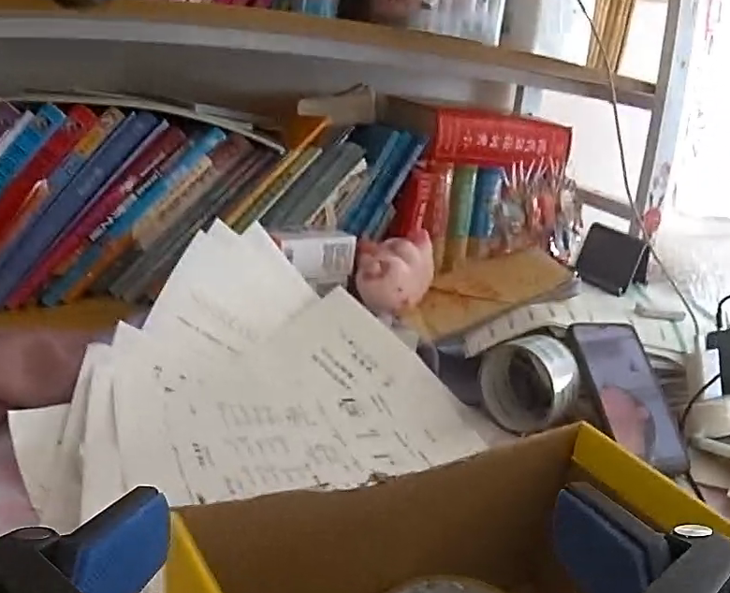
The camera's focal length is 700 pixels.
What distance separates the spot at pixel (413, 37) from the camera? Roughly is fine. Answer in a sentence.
The camera's distance to the spot at pixel (413, 37) comes out to 620 mm.

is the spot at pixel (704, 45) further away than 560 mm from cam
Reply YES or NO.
YES

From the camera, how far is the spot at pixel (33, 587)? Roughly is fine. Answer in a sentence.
The picture puts the spot at pixel (33, 587) at a depth of 78 mm.

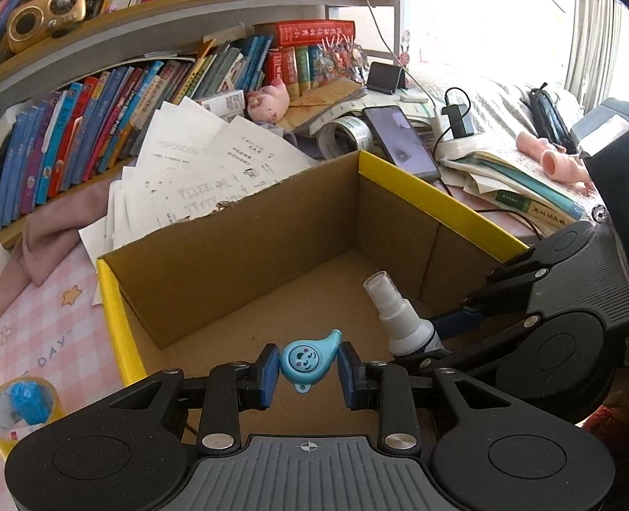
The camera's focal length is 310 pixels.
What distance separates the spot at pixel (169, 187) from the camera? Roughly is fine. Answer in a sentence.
The camera's distance to the spot at pixel (169, 187) comes out to 426 mm.

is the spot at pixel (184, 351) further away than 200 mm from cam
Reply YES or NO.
YES

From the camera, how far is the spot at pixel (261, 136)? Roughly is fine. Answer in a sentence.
The picture puts the spot at pixel (261, 136) at a depth of 512 mm.

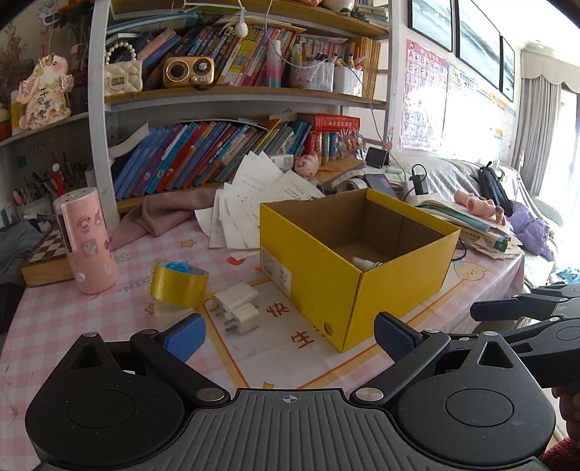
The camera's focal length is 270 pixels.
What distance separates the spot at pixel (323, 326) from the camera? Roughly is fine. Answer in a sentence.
The camera's distance to the spot at pixel (323, 326) comes out to 330 mm.

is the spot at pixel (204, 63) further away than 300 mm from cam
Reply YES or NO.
YES

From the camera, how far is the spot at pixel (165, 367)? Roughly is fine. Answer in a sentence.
The picture puts the spot at pixel (165, 367) at a depth of 70 mm.

